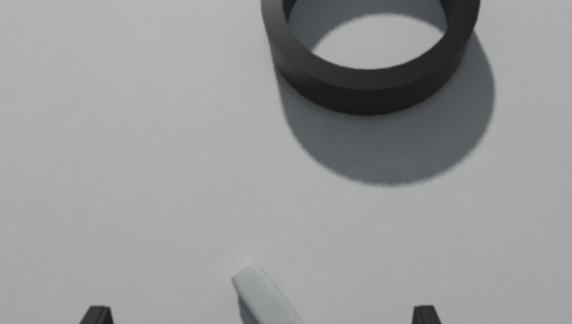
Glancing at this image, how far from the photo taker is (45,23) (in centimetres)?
26.1

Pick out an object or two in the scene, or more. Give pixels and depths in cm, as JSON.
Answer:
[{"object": "plug", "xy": [275, 315], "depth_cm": 18.5}]

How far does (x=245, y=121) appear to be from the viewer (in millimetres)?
228

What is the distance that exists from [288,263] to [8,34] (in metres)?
0.19

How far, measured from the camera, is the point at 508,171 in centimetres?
20.6

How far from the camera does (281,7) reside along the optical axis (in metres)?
0.22

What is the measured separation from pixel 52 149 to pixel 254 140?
0.308 ft

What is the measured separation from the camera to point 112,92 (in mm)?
242

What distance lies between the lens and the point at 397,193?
0.683ft

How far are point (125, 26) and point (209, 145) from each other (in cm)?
8.2

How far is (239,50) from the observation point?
24.2 cm

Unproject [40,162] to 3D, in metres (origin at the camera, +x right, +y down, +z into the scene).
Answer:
(-0.112, 0.000, 0.233)

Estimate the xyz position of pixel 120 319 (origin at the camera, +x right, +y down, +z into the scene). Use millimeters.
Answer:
(-67, 63, 203)

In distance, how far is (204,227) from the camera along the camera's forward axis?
0.21 meters
